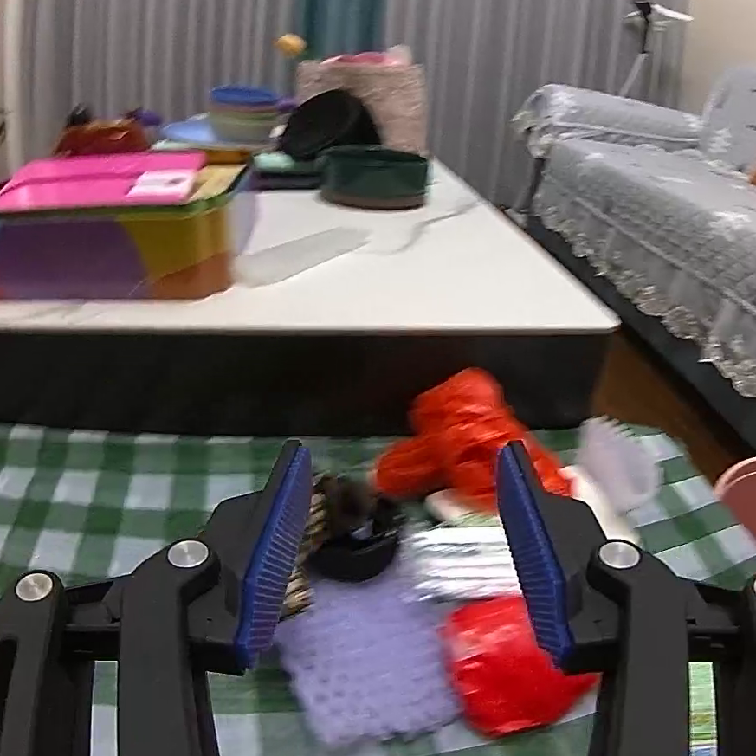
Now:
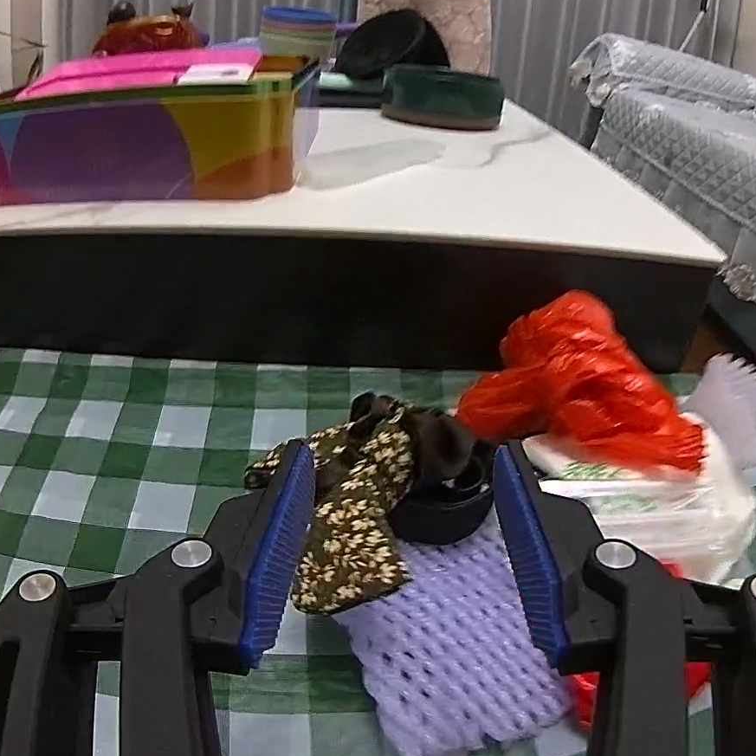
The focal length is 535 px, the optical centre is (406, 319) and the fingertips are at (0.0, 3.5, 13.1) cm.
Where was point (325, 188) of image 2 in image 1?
[259, 285]
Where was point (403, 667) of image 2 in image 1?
[321, 674]
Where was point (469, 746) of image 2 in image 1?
[377, 736]
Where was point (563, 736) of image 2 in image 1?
[460, 732]
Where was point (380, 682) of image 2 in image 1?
[304, 687]
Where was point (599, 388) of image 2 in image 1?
[484, 452]
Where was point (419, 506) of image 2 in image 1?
[334, 551]
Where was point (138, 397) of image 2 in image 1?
[112, 468]
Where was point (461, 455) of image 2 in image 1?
[362, 514]
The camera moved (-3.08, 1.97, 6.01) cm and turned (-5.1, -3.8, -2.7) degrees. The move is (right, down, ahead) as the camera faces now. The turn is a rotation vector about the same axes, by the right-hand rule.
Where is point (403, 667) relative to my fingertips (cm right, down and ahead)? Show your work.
Match in image 1: (321, 674)
Lens distortion: too large to triangulate
Depth by eye ≈ 16.0 cm
Right of the camera ≈ -0.1 cm
Down from the camera ≈ 12.3 cm
Offset = (right, down, depth) - fingertips = (-0.1, 12.3, 16.0) - (0.0, 3.5, 13.1) = (-0.1, 8.8, 2.9) cm
Between the fingers? no
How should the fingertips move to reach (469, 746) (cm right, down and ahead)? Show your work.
Match in image 1: (377, 736)
Lens distortion: too large to triangulate
Depth by eye ≈ 13.7 cm
Right of the camera ≈ 2.1 cm
Down from the camera ≈ 14.4 cm
Offset = (right, down, depth) - fingertips = (2.1, 14.4, 13.7) - (0.0, 3.5, 13.1) = (2.1, 10.9, 0.6) cm
Between the fingers? no
